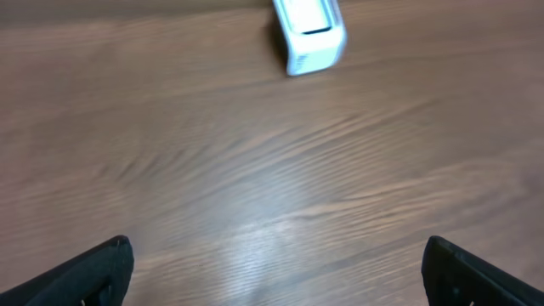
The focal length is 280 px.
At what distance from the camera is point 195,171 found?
36.4cm

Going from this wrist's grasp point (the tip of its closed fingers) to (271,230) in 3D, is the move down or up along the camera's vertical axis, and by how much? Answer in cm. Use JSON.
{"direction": "down", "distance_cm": 6.3}

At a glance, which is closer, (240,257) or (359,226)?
(240,257)

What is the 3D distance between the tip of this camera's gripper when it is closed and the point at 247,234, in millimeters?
256

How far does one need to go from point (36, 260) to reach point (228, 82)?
0.32m

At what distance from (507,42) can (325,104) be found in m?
0.47

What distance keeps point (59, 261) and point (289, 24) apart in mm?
416

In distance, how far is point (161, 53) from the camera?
43.6 cm

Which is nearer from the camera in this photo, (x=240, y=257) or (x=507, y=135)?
(x=240, y=257)

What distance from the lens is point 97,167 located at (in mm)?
347

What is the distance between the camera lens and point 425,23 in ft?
1.87

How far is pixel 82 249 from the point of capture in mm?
307

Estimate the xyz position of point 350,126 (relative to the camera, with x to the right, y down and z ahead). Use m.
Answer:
(0.121, -0.044, 0.432)

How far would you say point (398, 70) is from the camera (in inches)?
19.69

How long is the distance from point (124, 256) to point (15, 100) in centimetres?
42.1

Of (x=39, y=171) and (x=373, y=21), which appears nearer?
(x=39, y=171)

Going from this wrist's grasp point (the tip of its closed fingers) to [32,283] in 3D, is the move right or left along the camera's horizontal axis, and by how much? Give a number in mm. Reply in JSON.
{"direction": "left", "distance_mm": 53}

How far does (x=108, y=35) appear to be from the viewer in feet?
1.43

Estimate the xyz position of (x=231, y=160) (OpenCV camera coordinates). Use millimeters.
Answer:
(-57, 8, 379)

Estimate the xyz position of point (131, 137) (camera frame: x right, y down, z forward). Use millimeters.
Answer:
(-191, -23, 371)

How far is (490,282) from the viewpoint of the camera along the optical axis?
67mm

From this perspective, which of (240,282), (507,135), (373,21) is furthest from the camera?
(373,21)

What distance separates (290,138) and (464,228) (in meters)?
0.28

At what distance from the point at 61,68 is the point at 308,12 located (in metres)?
0.37

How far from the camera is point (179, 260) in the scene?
31.7 cm

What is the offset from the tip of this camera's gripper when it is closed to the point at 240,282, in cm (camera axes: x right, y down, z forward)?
(-3.6, 11.5, 22.2)

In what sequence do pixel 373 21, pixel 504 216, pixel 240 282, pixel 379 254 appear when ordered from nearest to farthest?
pixel 240 282 → pixel 379 254 → pixel 504 216 → pixel 373 21
